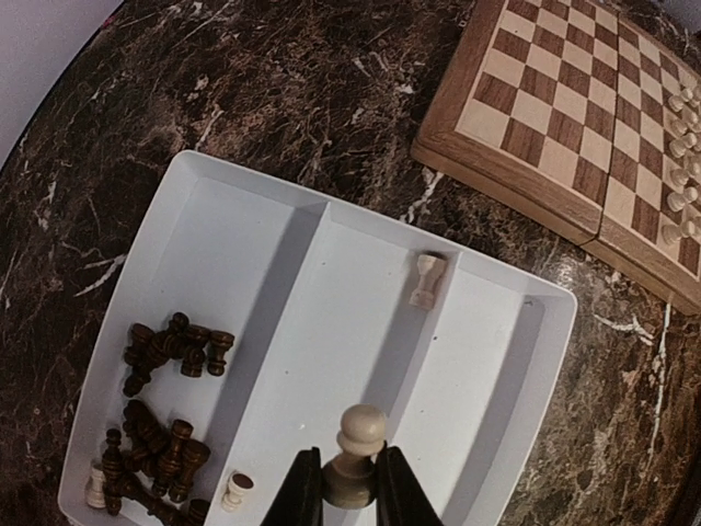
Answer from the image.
- How far back from the lens is the spot at (36, 286)?
- 0.235 metres
- Guess how far the spot at (156, 124) is from the lens.
- 0.261 metres
- Determine whether the spot at (435, 76) is positioned at a distance of less than 0.1 metres from the camera. Return a boolean.
- False
- Based on this photo, what's the distance between the spot at (435, 76) and the spot at (493, 35)?
- 0.063 metres
- Please verify whether the lens is less than 0.43 metres from the spot at (296, 407). Return a boolean.
- True
- How far apart, point to point, are the spot at (36, 286) and the spot at (244, 225)?
- 0.189 metres
- Find the depth of the spot at (597, 256).
- 0.237 metres
